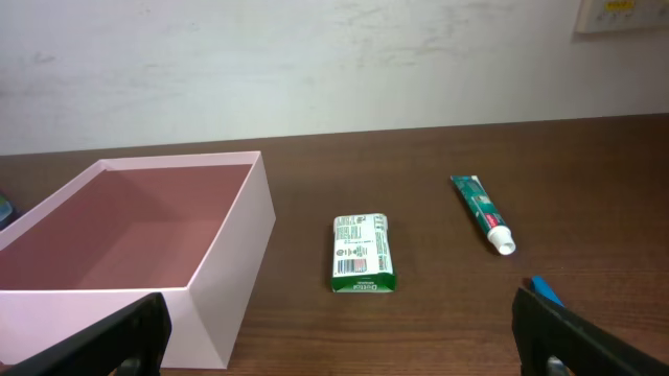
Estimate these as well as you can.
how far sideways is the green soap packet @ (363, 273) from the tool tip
0.026 metres to the right.
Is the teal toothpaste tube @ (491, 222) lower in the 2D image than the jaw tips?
No.
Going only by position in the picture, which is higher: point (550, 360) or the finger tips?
The finger tips.
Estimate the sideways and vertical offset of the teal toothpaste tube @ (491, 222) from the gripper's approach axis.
0.160 metres to the right / 0.104 metres down.
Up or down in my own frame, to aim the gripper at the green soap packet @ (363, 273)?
Down.
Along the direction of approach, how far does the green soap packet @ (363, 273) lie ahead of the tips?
0.163 metres.
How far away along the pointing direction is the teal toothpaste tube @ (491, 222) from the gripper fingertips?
0.225 metres.
